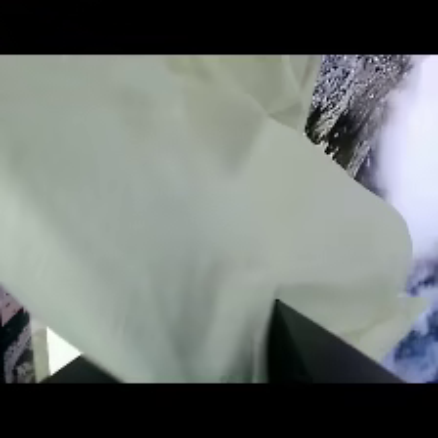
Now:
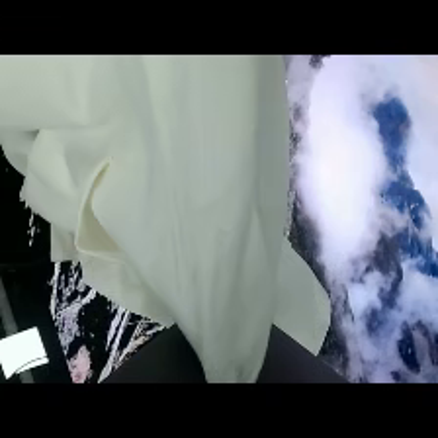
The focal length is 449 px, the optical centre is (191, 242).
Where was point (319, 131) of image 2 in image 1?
out of view
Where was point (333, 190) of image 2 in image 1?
[423, 165]
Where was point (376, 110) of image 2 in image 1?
out of view
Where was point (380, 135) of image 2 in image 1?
out of view
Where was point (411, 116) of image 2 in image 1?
out of view
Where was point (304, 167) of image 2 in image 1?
[392, 114]
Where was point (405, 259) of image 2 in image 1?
out of view
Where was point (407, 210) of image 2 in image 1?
out of view
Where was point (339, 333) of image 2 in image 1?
hidden
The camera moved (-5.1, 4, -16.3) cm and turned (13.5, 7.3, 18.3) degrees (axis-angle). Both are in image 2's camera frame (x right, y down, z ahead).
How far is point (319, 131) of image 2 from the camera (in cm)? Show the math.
In image 1: out of view, so can't triangulate
Estimated depth ≈ 50.8 cm
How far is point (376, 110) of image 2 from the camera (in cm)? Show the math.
In image 1: out of view, so can't triangulate
Estimated depth ≈ 51.5 cm
